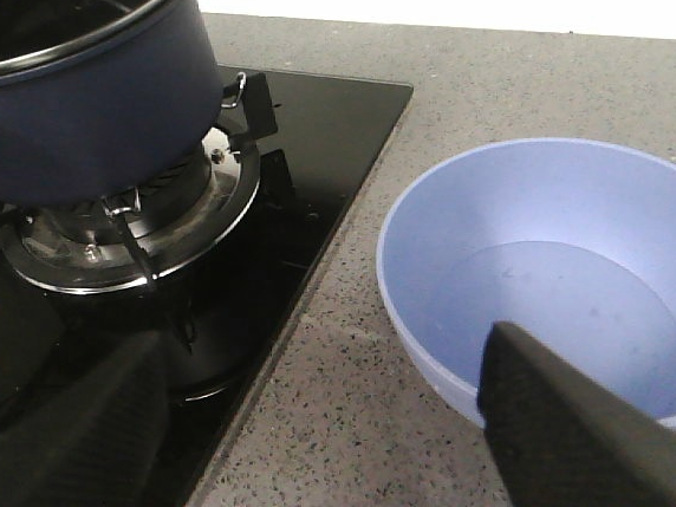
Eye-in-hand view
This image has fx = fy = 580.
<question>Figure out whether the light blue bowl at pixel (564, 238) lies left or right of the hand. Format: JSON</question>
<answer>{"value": "right"}</answer>
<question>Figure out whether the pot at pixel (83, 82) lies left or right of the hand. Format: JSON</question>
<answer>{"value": "left"}</answer>
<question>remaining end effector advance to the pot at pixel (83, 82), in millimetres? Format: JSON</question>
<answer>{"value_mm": 170}</answer>
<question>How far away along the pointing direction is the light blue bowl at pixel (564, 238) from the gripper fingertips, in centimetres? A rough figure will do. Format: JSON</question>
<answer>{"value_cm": 18}</answer>
